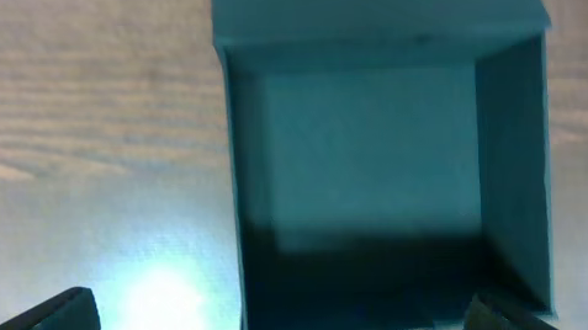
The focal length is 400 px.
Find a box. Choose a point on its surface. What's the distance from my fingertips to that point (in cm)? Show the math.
Where the fingertips would meet: at (274, 310), depth ≈ 9.5 cm
Box: at (380, 38), depth ≈ 23.3 cm
Ahead = object depth − fingertip depth = 23.3 − 9.5 = 13.8 cm
Right of the fingertips ≈ 6.1 cm
Down from the fingertips ≈ -11.0 cm
Total distance = √(ahead² + right² + down²) = √(13.8² + 6.1² + (-11.0)²) = 18.7 cm
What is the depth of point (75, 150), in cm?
30.1
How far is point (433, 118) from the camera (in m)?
0.314
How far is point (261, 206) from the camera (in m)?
0.310
